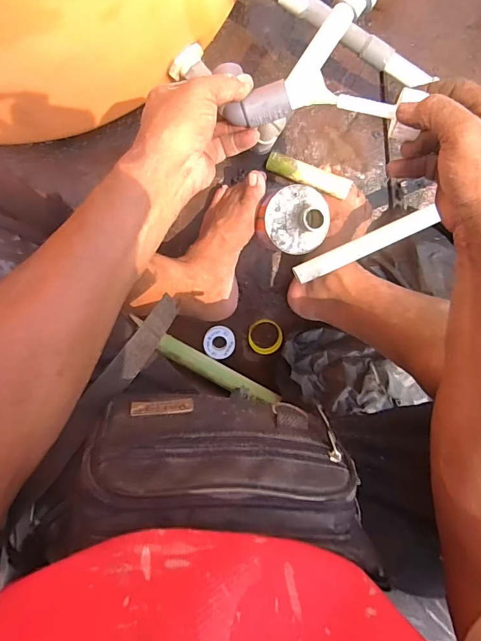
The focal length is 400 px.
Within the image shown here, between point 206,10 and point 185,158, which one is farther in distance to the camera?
point 206,10

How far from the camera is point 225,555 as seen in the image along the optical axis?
230mm

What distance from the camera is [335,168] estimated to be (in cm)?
62.2

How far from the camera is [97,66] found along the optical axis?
40.6cm

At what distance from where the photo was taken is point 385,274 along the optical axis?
0.602 meters

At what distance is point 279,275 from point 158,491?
462 mm

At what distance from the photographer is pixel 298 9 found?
0.465 m

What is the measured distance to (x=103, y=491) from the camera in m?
0.264

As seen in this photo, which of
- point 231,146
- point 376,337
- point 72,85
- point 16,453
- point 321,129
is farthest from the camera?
point 321,129

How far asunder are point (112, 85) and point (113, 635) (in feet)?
1.702

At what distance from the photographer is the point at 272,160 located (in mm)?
605

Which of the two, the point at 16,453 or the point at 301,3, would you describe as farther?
the point at 301,3

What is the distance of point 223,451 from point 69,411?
11.2 cm

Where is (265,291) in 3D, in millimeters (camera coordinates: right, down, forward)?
(44, -56, 686)

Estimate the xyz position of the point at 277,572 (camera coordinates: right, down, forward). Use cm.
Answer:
(2.0, 12.7, 23.8)

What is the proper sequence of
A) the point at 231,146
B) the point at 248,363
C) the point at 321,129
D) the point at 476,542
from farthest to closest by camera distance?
the point at 248,363 → the point at 321,129 → the point at 231,146 → the point at 476,542

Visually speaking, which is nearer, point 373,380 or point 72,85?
point 72,85

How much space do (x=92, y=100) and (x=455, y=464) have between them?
539mm

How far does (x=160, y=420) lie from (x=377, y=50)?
20.76 inches

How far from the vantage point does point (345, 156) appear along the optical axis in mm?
632

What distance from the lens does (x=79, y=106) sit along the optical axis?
48.2 centimetres

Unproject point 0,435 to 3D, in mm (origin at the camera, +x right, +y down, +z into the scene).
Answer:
(-139, 63, 255)

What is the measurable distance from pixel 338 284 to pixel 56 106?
42.9 centimetres
